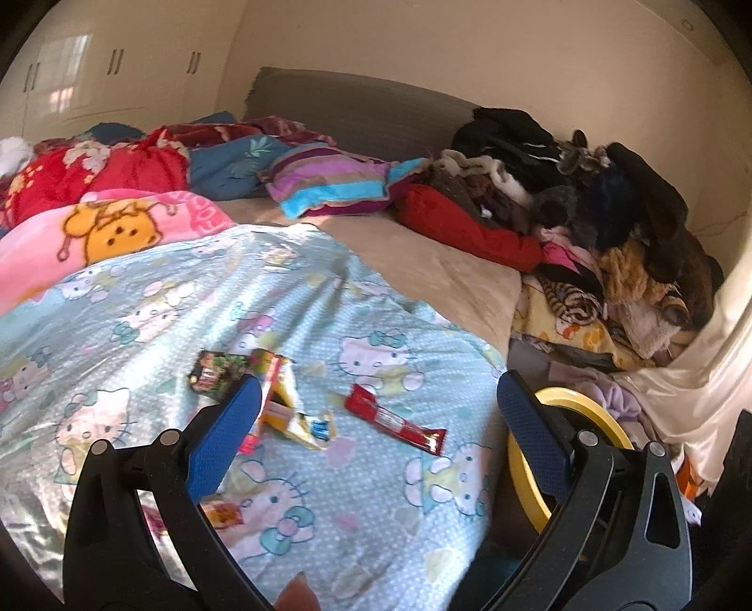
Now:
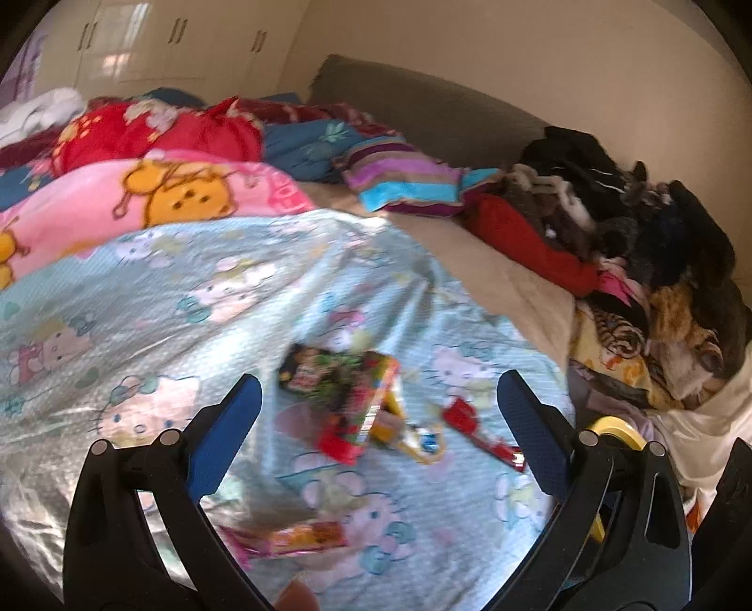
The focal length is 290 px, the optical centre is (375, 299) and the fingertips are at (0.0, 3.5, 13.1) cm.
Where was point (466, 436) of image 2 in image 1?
[369, 422]
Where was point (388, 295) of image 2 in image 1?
[297, 297]
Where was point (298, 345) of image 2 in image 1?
[204, 351]
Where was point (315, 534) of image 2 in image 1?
[219, 514]
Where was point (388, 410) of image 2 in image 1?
[280, 401]
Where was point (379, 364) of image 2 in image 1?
[260, 360]
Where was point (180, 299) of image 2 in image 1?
[115, 325]
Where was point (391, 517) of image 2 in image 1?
[291, 501]
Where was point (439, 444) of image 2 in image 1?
[329, 431]
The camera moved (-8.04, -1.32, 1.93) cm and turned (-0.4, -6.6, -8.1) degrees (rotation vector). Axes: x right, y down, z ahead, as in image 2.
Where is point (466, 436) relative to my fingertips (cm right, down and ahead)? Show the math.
In image 1: (369, 422)
Lens distortion: too large to triangulate
Depth by eye ≈ 25.3 cm
Right of the camera ≈ 9.0 cm
Down from the camera ≈ 13.5 cm
Offset = (right, down, depth) - fingertips = (9.0, 13.5, 25.3) - (0.0, 3.5, 13.1) = (9.0, 10.0, 12.2) cm
If I closed now, would that point be between the fingertips? no
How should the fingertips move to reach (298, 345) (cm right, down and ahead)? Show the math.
In image 1: (204, 351)
Lens distortion: too large to triangulate
Depth by eye ≈ 25.3 cm
Right of the camera ≈ -6.9 cm
Down from the camera ≈ 4.1 cm
Offset = (right, down, depth) - fingertips = (-6.9, 4.1, 25.3) - (0.0, 3.5, 13.1) = (-6.9, 0.6, 12.2) cm
If I closed now, would that point be between the fingertips? no
